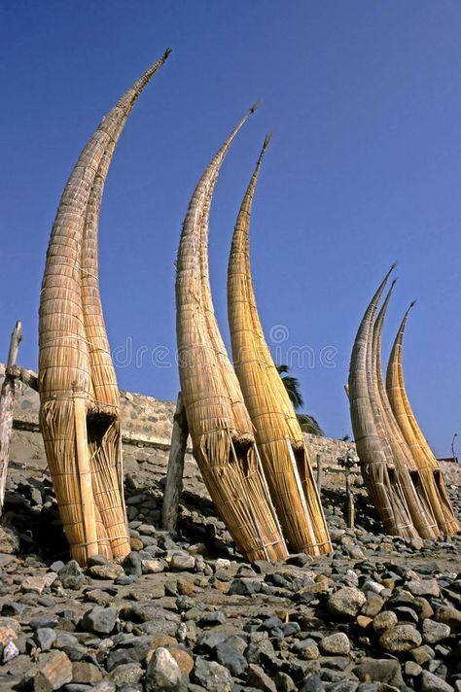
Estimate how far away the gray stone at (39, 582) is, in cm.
454.7
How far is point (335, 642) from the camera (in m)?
3.481
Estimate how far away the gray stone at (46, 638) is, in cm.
329.7
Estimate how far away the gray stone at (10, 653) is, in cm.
315.0
